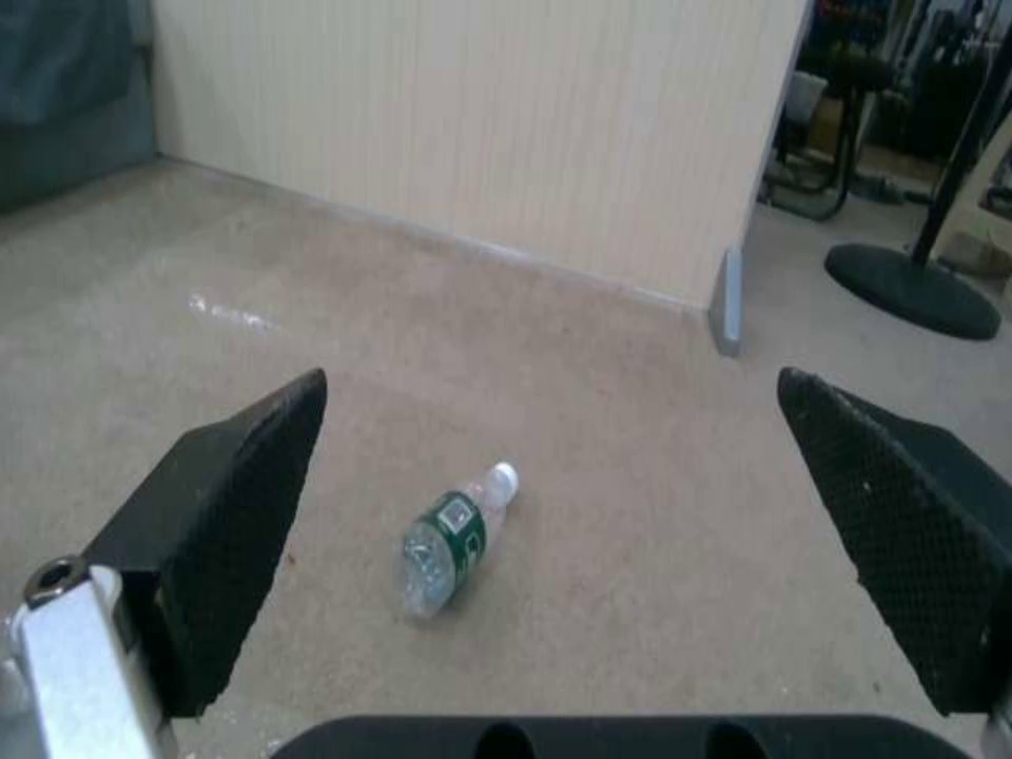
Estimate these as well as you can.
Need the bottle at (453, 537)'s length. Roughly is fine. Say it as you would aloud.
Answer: Sixteen centimetres
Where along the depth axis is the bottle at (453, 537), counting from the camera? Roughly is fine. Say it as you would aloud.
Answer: Forty-four centimetres
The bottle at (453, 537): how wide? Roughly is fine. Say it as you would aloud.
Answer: Six centimetres
